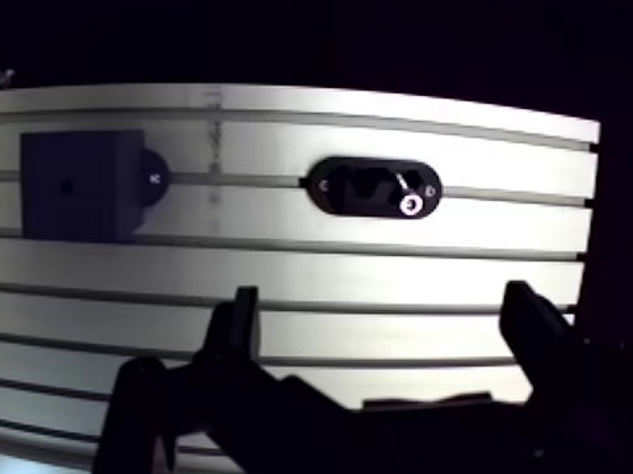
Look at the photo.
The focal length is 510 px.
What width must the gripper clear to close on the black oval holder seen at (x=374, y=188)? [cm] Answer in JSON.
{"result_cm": 5}
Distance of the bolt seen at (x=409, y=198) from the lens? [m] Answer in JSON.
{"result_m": 0.34}
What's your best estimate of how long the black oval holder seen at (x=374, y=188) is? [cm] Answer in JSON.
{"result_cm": 11}
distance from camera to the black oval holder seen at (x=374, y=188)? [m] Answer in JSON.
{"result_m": 0.35}
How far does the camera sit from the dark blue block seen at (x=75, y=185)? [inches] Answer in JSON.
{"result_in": 12}
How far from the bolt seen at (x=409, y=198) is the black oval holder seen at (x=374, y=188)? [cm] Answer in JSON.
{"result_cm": 3}
